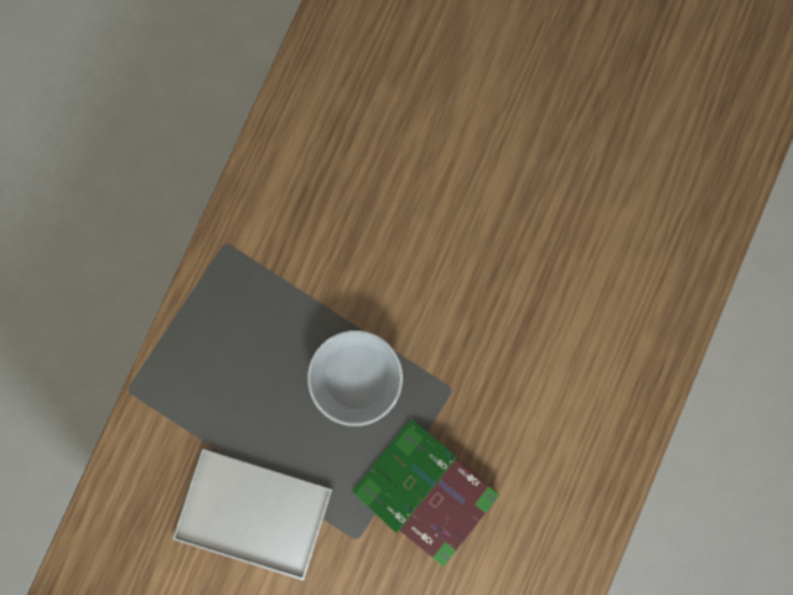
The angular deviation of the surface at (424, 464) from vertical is 65 degrees.
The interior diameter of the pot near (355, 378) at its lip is 123 mm.
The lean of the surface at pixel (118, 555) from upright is 90 degrees.
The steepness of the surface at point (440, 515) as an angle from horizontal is 0 degrees.
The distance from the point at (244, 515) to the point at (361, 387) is 243 mm.
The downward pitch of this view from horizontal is 86 degrees.
